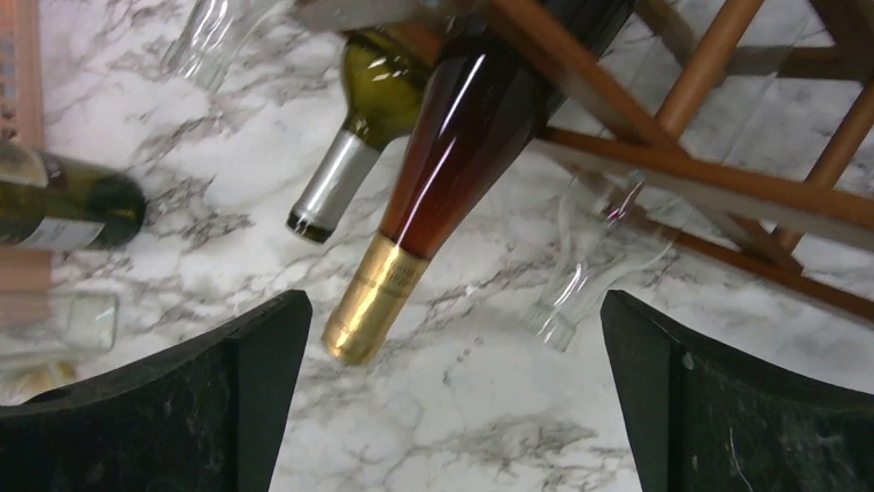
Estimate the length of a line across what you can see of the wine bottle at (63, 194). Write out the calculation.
True size ≈ 6.8 cm
Edge pixels: (57, 249), (67, 159)
Size in pixels = √((67 - 57)² + (249 - 159)²) = 91 px
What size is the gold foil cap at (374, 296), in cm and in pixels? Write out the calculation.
True size ≈ 5.9 cm
Edge pixels: (340, 358), (401, 250)
Size in pixels = √((401 - 340)² + (358 - 250)²) = 124 px
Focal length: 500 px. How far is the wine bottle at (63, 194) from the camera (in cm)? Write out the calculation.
Depth = focal length × true size / size in pixels = 500 × 6.8 / 91 = 37.4 cm
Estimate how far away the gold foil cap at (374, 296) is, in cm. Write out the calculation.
Depth = focal length × true size / size in pixels = 500 × 5.9 / 124 = 23.8 cm
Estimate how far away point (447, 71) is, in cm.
21.7
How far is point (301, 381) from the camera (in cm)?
38.3
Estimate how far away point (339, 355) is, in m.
0.23
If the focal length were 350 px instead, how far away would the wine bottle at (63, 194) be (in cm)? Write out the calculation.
Depth = focal length × true size / size in pixels = 350 × 6.8 / 91 = 26.2 cm
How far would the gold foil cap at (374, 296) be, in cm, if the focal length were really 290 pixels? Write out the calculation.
Depth = focal length × true size / size in pixels = 290 × 5.9 / 124 = 13.8 cm
